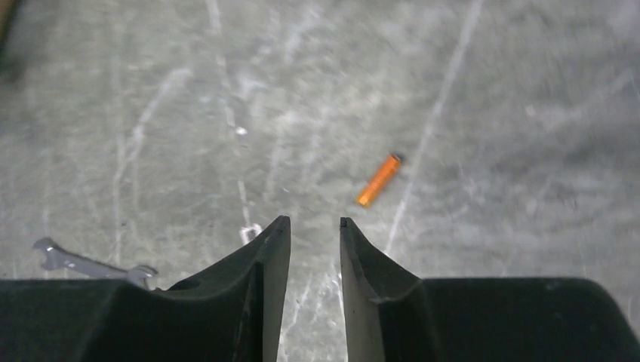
### Could you work out the distance between the spot at 195,133 and the spot at 527,181? [m]
Around 0.255 metres.

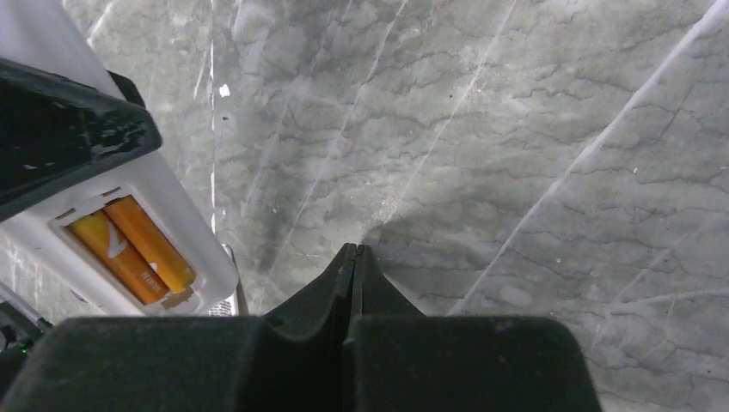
### Could you work out the distance between the spot at 585,342 and the spot at 234,258? [m]
Around 0.163 metres.

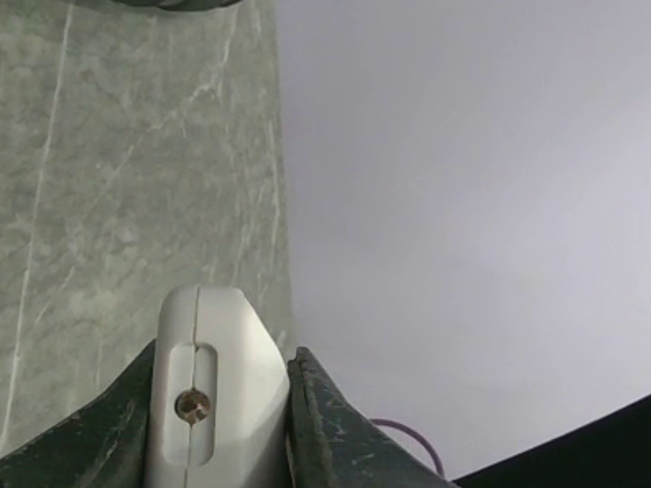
### Could you work out the distance between the spot at 263,253 and the spot at 50,160? [m]
Around 0.360 metres.

